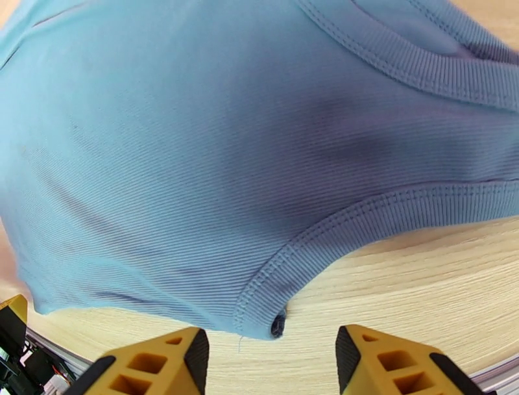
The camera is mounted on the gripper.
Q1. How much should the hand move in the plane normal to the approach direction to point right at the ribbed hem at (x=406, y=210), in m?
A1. right by 0.058 metres and up by 0.032 metres

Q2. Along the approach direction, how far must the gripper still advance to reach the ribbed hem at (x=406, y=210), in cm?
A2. 3.8 centimetres

